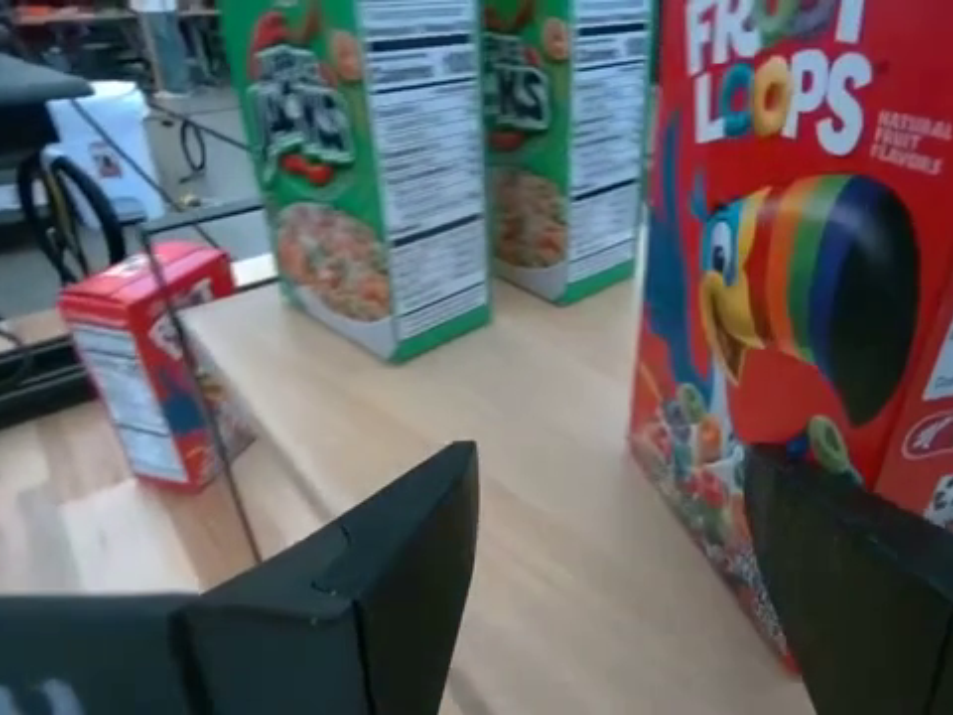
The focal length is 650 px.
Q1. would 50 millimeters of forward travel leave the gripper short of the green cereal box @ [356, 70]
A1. Yes

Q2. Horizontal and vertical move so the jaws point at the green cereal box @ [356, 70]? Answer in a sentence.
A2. To aim the arm at the green cereal box @ [356, 70], jog it 60 millimeters left and 68 millimeters up.

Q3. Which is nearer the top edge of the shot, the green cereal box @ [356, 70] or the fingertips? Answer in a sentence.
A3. The green cereal box @ [356, 70] is closer to the top edge than the fingertips.

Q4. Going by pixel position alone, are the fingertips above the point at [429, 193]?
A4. No.

